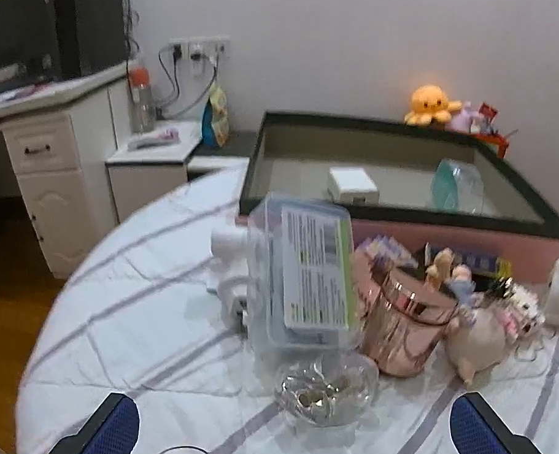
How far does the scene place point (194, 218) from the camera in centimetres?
34.7

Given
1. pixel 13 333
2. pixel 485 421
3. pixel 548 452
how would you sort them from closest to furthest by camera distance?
pixel 485 421 → pixel 548 452 → pixel 13 333

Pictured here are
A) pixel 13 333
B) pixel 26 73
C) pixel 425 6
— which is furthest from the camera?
pixel 26 73

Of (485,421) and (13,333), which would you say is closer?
(485,421)

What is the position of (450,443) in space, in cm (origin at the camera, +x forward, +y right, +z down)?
(16.4, 9.2, 11.3)

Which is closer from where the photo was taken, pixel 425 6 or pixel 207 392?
pixel 207 392

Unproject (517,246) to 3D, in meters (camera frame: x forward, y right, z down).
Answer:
(0.265, 0.194, 0.009)

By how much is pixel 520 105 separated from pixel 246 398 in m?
1.638

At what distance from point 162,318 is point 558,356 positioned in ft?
0.939

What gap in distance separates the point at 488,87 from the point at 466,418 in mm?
1576

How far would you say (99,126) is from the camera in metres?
1.145

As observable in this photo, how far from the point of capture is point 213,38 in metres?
1.327

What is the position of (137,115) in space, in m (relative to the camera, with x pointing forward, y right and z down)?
(1.365, -0.550, -0.451)

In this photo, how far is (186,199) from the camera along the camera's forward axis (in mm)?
378

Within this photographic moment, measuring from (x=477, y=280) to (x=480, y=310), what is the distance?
4.3 centimetres

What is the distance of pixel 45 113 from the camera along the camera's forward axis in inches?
37.64

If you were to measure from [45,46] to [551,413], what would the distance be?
5.683 ft

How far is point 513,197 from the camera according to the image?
35.2 cm

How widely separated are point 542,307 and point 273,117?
0.360 m

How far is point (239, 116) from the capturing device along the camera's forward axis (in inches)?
58.63

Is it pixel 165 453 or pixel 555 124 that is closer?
pixel 165 453

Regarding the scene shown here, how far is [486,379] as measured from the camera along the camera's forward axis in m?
0.201

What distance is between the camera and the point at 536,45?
3.789 ft
